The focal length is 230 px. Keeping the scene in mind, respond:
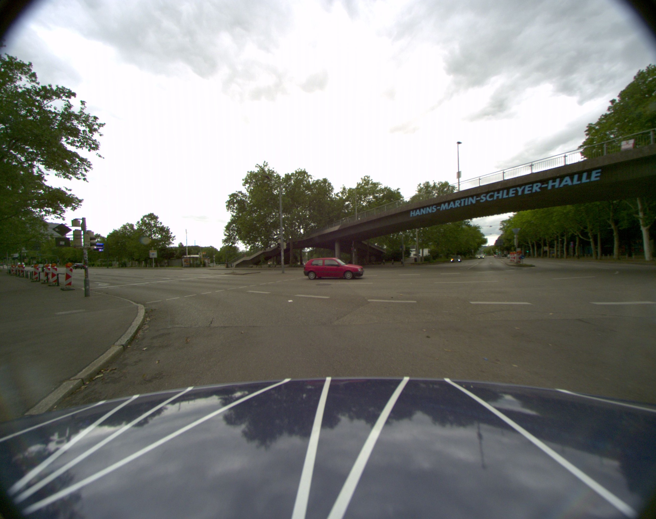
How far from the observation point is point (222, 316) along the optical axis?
22.4 feet

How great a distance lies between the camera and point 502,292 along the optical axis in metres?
8.25

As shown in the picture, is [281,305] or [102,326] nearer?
[102,326]

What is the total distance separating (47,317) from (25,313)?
1.38 meters

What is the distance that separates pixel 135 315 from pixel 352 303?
6322 mm

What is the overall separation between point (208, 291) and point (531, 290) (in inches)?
561

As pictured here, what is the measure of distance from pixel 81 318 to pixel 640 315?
46.7 feet

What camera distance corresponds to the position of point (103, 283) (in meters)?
18.3

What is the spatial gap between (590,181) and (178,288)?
25225 mm

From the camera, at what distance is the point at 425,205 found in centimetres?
2212

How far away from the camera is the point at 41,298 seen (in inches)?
433

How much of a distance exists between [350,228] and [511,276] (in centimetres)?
2040

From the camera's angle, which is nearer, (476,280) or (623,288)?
(623,288)

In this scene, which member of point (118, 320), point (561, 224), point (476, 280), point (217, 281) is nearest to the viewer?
point (118, 320)

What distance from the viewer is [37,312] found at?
7778 millimetres

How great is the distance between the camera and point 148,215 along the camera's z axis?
6053cm

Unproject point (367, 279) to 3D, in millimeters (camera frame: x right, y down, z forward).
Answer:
(2284, 1023, 13931)

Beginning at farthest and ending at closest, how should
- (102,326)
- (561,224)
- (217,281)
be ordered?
(561,224) → (217,281) → (102,326)

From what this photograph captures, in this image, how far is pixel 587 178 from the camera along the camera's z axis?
13995 mm

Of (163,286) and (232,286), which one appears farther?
(163,286)

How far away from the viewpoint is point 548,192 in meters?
15.7

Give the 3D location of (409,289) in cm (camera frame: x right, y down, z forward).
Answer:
(341, 116, 973)

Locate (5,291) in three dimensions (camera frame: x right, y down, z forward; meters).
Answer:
(-18.98, 1.73, 13.49)
